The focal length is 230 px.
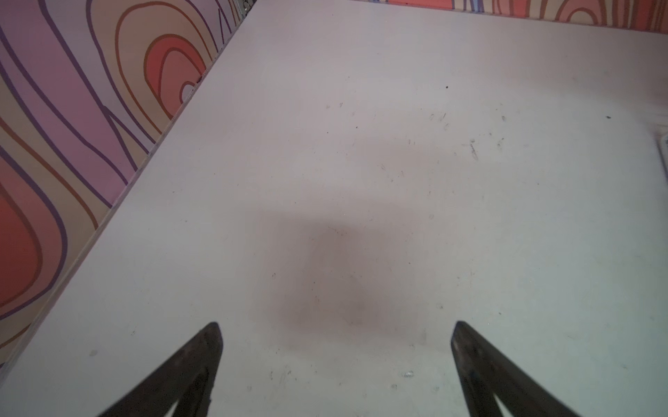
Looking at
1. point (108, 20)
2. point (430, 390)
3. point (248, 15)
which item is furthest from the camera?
point (248, 15)

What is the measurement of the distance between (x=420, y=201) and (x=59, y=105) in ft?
1.069

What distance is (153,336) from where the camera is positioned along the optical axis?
0.170 metres

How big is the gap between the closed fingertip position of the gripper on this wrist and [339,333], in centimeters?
7.8

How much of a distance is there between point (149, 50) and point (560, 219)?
0.438 m

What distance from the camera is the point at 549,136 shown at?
22.1 centimetres

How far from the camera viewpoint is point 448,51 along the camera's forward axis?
27.8 centimetres

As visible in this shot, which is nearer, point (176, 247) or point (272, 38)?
point (176, 247)

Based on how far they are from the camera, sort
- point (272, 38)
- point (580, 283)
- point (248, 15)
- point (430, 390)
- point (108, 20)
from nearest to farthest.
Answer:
point (430, 390) → point (580, 283) → point (108, 20) → point (272, 38) → point (248, 15)

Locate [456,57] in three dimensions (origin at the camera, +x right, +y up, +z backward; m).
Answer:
(0.142, 0.162, -0.273)

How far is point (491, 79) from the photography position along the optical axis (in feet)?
0.839

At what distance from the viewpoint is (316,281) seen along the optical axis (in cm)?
17.9

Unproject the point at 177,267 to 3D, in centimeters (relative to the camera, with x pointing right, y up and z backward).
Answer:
(-12.9, -4.7, -18.9)

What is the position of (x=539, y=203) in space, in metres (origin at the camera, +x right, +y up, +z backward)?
(0.171, 0.001, -0.195)

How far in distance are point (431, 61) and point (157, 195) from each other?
320mm

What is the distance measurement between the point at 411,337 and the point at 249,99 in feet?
0.874

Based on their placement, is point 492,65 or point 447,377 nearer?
point 447,377

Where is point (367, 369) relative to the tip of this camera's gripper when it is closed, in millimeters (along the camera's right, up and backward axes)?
(21, -53, -60)

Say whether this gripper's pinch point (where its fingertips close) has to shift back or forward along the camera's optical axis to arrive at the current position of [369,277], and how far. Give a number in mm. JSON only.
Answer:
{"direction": "forward", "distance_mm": 83}

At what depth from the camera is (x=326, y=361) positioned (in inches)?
6.23

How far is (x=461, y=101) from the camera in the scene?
0.804 ft

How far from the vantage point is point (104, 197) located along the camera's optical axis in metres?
0.252

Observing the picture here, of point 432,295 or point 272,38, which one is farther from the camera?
point 272,38

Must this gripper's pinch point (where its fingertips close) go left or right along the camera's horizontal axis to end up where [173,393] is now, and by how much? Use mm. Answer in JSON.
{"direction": "left", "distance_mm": 48}

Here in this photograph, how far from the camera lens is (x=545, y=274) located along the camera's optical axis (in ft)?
0.568

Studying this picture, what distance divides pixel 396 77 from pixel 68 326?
0.361 metres

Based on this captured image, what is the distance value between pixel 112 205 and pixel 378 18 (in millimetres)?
390
